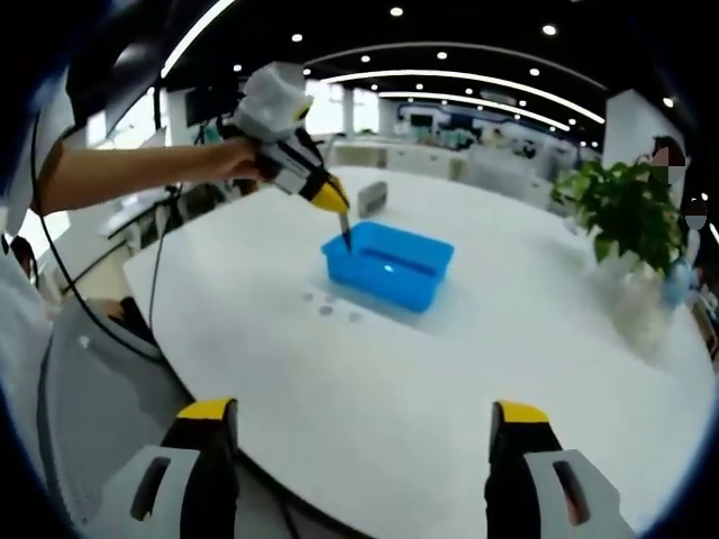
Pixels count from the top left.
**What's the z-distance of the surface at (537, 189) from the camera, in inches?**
68.8 in

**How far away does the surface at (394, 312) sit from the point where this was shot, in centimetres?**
30.5 cm

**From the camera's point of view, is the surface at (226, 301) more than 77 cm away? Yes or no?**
no

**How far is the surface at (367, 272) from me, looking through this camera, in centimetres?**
31.3 cm

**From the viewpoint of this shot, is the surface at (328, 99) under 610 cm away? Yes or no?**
yes

